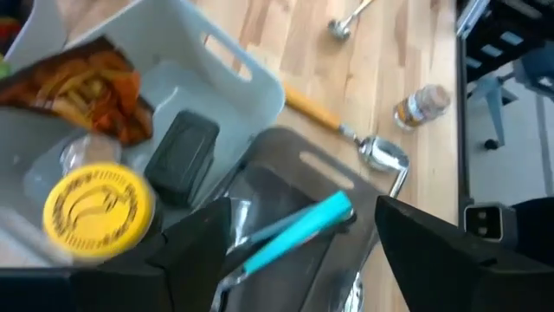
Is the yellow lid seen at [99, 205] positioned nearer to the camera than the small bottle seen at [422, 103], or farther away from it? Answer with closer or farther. Closer
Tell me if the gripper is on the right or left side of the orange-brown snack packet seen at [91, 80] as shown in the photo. Right
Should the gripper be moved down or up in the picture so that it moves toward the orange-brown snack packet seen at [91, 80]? Up
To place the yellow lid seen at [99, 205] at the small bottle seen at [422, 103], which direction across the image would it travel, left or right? Right
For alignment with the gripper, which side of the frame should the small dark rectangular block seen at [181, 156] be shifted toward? Right
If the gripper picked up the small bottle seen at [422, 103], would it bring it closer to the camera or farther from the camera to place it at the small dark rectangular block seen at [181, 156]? Closer
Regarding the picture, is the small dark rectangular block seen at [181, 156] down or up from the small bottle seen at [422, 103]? Down
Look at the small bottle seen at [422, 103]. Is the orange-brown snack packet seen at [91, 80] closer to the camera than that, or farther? Closer
